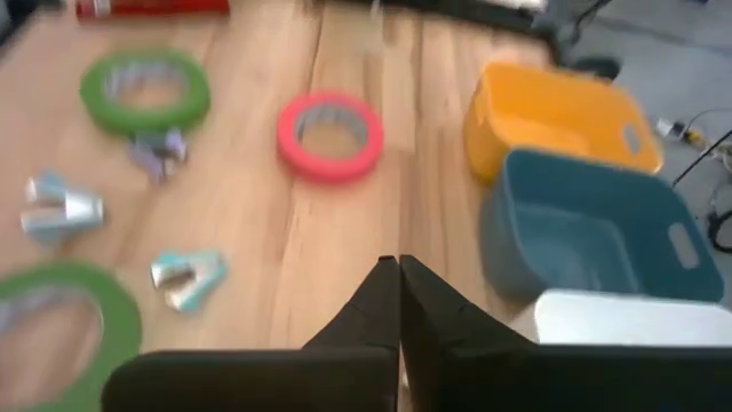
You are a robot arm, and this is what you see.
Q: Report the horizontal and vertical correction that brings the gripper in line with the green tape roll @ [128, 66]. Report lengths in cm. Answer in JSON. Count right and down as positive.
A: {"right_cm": -27.0, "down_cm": -6.0}
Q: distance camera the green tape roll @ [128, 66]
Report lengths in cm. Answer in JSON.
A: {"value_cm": 40.6}
